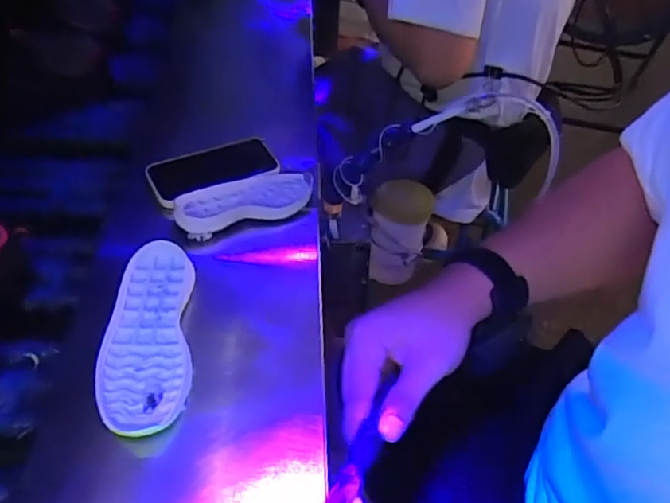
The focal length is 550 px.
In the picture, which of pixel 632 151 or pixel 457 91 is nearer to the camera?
pixel 632 151

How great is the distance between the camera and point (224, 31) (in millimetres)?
998

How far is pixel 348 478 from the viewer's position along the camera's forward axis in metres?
0.342

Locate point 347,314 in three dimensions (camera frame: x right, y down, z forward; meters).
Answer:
(0.018, 0.091, 0.795)

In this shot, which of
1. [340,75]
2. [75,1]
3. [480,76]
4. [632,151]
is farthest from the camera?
[340,75]

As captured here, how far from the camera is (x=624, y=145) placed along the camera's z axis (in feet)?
1.555

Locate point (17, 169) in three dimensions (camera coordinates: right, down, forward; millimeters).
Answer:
(-423, -109, 737)

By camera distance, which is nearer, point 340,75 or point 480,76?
point 480,76

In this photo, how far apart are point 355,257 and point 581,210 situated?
0.318 meters

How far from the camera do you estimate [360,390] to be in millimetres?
392

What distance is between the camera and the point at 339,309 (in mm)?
790

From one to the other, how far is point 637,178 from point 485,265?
5.86 inches

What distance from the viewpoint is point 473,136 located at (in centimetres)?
84.5

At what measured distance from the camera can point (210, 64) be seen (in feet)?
3.289

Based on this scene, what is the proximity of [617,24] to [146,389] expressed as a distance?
5.384ft

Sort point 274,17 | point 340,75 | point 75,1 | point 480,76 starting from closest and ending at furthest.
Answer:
1. point 480,76
2. point 75,1
3. point 274,17
4. point 340,75

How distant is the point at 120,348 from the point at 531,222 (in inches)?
15.22

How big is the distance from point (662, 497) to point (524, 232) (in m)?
0.234

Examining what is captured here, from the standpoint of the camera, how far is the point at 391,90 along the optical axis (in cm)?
101.6

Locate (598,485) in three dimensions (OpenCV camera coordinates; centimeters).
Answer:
(16.8, 14.8, 35.1)

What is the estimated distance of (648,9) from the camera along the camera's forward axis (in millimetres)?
1551

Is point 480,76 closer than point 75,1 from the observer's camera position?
Yes

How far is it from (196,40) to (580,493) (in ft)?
3.065
